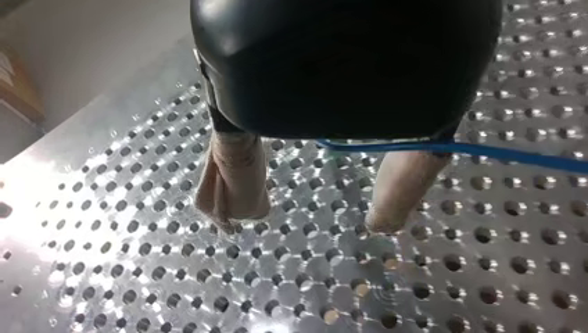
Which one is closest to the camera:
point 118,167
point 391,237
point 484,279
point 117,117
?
point 484,279

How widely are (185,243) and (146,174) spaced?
2.51 inches

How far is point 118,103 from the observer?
32.0 cm

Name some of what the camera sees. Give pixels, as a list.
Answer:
- cable (512,157)

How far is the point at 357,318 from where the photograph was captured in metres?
0.193

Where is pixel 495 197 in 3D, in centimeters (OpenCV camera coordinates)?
(9.6, 0.9, 20.5)

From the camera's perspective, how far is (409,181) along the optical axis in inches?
5.26

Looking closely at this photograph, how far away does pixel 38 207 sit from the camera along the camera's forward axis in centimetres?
28.5

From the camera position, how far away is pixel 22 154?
1.047 ft

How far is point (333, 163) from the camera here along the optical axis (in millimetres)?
242

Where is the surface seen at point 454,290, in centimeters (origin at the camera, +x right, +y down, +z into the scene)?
(7.0, 5.0, 19.0)

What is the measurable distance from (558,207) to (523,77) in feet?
0.279

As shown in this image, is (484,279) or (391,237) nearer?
(484,279)

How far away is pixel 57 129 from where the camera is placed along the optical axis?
324mm

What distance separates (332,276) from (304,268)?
15 mm

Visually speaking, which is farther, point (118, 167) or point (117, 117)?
point (117, 117)

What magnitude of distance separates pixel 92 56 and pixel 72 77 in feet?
0.341

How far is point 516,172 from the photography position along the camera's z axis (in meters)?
0.209
